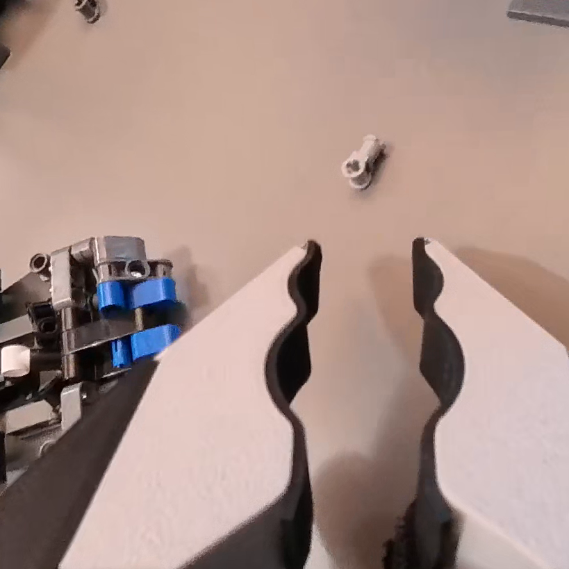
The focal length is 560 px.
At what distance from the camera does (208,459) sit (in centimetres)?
7.8

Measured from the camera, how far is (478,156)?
162 mm

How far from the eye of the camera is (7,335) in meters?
0.21

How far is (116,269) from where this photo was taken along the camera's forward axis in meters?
0.18

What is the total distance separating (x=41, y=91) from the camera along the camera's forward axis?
26.5 centimetres

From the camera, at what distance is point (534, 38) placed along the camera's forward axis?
166mm
